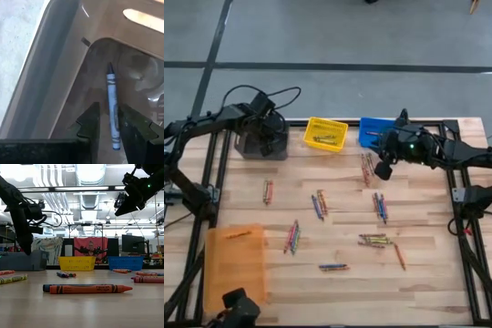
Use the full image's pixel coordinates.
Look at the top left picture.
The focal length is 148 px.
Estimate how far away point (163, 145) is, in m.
0.048
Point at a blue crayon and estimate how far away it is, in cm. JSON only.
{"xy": [111, 104], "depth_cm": 15.4}
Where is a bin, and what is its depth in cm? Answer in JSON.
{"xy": [63, 68], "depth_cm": 17.4}
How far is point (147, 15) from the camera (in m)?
0.154
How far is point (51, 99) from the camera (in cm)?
17.9
